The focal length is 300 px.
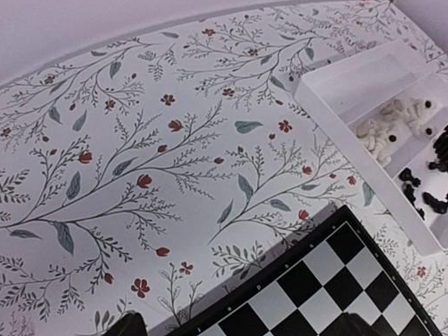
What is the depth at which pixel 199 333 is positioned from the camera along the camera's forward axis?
0.217 metres

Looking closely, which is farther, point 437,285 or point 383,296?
point 437,285

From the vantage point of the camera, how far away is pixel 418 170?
1.098 feet

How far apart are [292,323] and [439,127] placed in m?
0.369

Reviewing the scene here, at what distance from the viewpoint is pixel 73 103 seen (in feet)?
1.087

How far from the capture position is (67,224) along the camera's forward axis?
26.4 cm

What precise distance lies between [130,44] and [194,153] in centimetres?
20.2

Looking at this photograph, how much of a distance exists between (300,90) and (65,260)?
1.043 feet

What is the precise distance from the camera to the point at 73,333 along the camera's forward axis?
0.217 meters

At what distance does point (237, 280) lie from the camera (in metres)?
0.257

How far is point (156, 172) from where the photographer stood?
300 mm

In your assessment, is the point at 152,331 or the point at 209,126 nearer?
the point at 152,331

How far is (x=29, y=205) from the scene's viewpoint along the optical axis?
267 mm

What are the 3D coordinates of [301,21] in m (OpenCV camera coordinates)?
(0.129, -0.252, 0.458)

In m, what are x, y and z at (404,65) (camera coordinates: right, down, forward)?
(0.314, -0.184, 0.437)

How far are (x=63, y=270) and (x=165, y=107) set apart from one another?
0.208 metres

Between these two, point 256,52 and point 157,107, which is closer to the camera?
point 157,107
